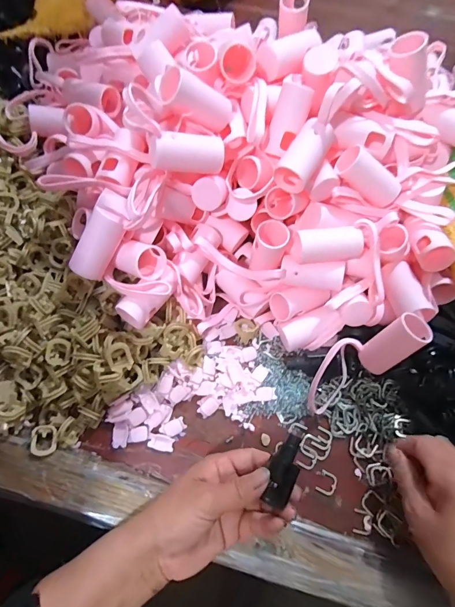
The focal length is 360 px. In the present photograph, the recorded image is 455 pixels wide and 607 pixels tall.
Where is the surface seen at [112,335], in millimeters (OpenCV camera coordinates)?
(-107, 30, 338)

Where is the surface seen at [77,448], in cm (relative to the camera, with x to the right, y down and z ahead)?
(-14.3, 13.8, 34.4)

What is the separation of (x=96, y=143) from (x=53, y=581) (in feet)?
1.190

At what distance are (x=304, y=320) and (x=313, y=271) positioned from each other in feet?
0.167

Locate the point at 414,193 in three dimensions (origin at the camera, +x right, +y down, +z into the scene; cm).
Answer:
(18.9, -11.1, 36.4)

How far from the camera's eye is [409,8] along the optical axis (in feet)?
2.017

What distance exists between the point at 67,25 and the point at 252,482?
59.8 cm

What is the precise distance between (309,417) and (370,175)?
0.791ft

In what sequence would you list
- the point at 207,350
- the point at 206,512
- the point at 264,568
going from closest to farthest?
the point at 206,512
the point at 264,568
the point at 207,350

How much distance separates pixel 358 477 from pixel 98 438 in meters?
0.251

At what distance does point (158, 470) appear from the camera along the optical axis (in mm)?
342

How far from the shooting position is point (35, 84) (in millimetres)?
452

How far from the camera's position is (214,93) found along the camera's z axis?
0.314 m

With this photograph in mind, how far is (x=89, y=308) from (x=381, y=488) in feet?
1.072

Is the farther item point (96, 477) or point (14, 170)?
point (14, 170)

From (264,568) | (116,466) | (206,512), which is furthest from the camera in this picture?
(116,466)

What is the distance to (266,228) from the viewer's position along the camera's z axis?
35.0cm

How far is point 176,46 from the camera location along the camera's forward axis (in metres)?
0.374

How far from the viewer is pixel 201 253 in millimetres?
361

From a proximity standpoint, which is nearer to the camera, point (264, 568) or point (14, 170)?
point (264, 568)

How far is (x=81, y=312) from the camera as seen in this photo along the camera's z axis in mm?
350

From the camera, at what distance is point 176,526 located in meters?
0.256

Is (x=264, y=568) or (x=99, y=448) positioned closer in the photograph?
(x=264, y=568)
